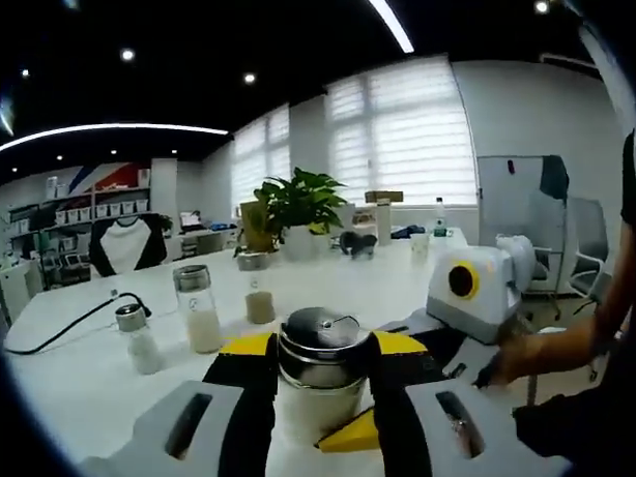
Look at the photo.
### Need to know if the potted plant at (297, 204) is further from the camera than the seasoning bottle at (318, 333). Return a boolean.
true

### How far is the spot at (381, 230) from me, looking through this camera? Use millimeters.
1008 millimeters

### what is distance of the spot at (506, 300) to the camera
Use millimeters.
98 millimeters

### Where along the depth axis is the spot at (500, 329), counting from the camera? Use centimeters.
9.6 centimeters

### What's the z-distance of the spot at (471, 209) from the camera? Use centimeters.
165.7 centimeters

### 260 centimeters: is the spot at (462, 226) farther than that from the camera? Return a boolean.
false

